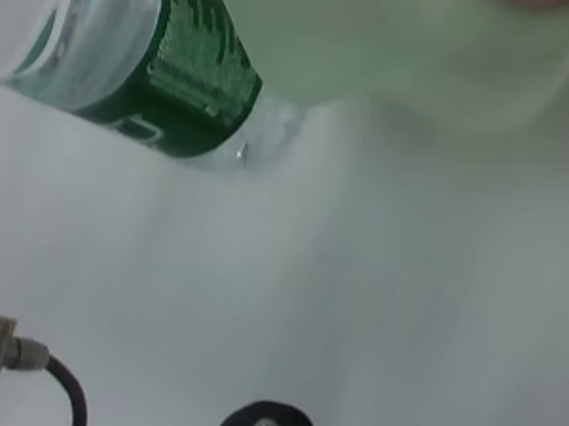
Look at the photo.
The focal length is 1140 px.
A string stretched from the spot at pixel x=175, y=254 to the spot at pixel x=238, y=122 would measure 6.8 centimetres.
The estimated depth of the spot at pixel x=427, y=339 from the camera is 36.0 centimetres.
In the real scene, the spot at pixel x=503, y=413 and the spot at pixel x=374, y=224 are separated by 7.9 centimetres, point to point.
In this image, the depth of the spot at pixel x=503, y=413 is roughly 33.9 centimetres.
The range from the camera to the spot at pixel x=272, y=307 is 39.8 centimetres.
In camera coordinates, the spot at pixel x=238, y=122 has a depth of 38.6 centimetres.
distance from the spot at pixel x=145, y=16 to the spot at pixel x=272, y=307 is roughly 11.2 centimetres
